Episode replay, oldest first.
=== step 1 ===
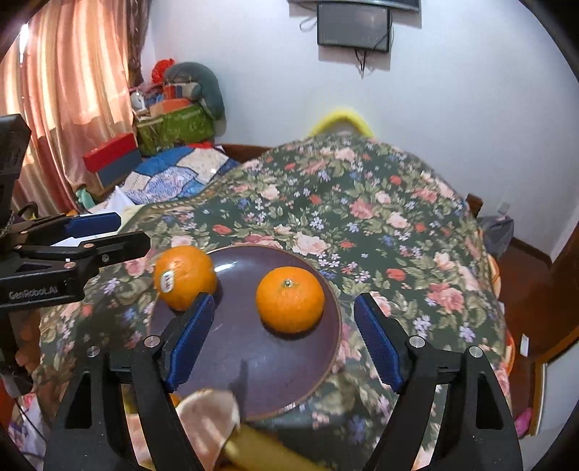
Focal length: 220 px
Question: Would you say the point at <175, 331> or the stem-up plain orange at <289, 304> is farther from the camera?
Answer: the stem-up plain orange at <289, 304>

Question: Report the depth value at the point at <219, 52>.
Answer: 1121 mm

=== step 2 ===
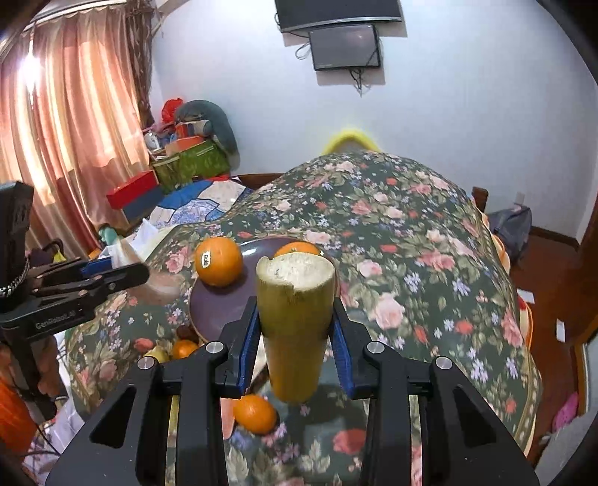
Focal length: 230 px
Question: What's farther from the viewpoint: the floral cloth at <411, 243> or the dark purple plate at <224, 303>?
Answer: the floral cloth

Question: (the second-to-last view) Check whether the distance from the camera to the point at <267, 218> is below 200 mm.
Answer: no

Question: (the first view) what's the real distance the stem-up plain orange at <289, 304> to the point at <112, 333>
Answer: 210 mm

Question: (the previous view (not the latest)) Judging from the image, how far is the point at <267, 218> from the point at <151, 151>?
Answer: 1449 mm

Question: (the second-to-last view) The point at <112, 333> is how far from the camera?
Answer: 186 mm

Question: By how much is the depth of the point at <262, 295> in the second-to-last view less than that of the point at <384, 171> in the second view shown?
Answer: 357 mm

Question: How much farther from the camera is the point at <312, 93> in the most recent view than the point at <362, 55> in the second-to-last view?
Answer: 360 mm

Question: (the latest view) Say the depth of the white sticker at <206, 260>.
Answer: 279 mm

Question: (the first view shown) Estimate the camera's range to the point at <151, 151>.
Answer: 1325 mm

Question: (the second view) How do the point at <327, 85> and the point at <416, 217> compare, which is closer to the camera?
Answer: the point at <416, 217>

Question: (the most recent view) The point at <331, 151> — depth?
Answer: 1410 mm

